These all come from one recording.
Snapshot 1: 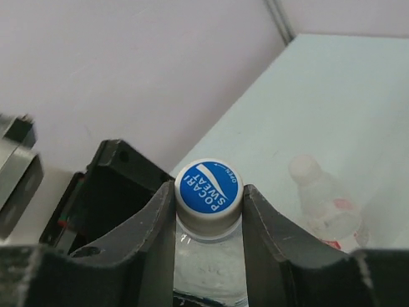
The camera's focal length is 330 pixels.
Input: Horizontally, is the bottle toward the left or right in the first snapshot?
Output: Right
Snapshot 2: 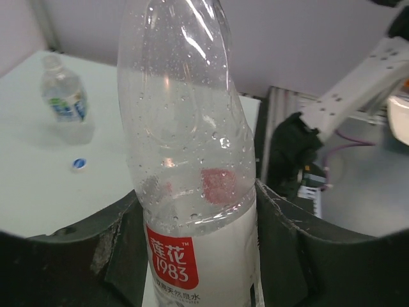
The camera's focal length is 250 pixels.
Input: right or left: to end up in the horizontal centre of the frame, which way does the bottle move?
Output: Right
